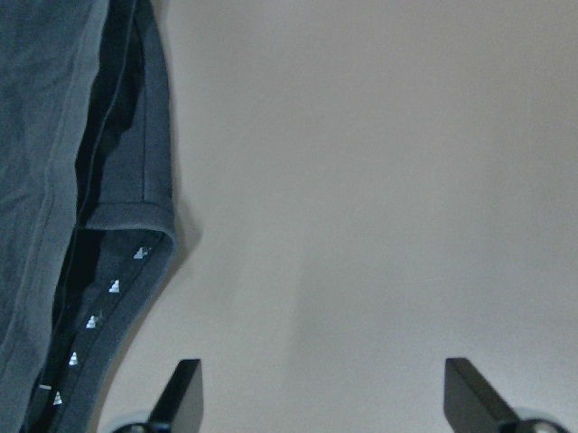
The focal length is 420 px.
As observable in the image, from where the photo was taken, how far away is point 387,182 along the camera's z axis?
9.61 inches

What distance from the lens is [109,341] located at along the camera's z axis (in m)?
0.206

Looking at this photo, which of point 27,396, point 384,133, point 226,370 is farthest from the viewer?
point 384,133

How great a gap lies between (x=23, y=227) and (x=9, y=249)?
0.012 metres

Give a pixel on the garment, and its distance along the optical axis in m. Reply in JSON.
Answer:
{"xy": [45, 136], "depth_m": 0.213}

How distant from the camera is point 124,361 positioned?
0.709 ft

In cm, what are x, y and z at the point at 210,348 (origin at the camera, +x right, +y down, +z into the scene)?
(-4.2, 7.1, 22.2)

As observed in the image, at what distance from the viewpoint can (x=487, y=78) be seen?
25.8cm

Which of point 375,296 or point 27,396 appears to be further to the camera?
point 375,296

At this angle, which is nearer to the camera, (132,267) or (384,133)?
(132,267)

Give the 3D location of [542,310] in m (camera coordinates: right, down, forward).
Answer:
(0.146, 0.055, 0.241)

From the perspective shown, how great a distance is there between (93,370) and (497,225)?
0.232m

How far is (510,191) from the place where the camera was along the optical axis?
0.248m

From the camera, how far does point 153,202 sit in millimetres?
213

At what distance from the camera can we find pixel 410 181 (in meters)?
0.245

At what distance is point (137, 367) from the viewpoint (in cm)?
21.7

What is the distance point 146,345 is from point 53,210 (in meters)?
0.082

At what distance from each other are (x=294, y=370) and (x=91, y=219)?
0.430 feet
